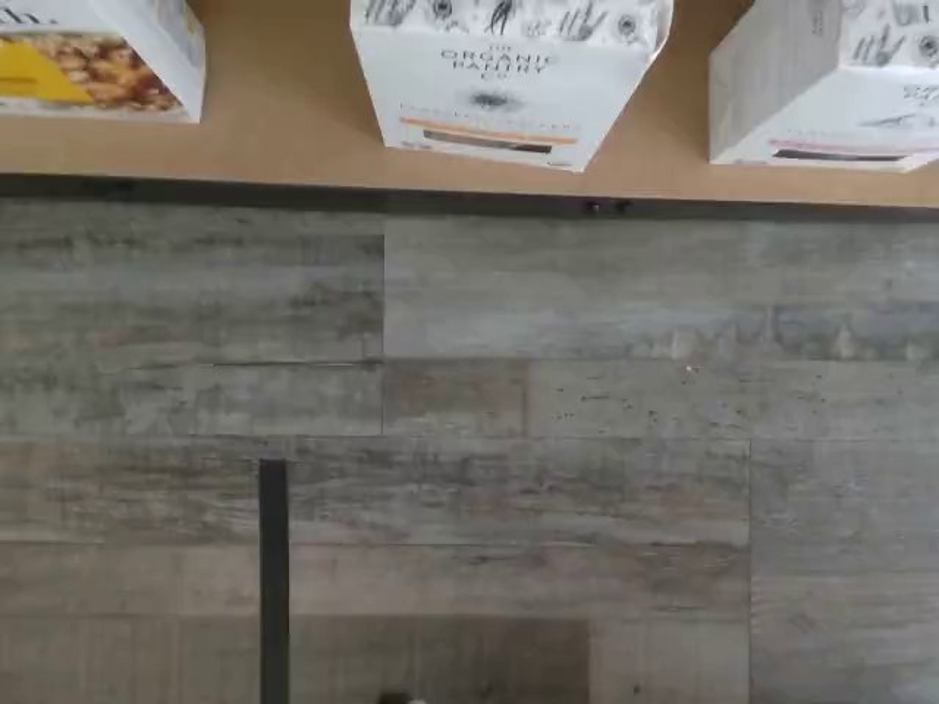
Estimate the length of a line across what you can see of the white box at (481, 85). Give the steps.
True span: about 12.2 cm
Endpoints: (368, 85), (637, 85)
Span in pixels = 637 - 368 = 269 px
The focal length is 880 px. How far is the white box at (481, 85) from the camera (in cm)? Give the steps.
Distance = focal length * true span / span in pixels = 880 * 12.2 / 269 = 39.9 cm
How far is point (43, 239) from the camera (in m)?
0.588
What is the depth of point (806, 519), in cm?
59.6
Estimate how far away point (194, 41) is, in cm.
49.4
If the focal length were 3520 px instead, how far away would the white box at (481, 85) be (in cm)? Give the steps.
Distance = focal length * true span / span in pixels = 3520 * 12.2 / 269 = 159.6 cm
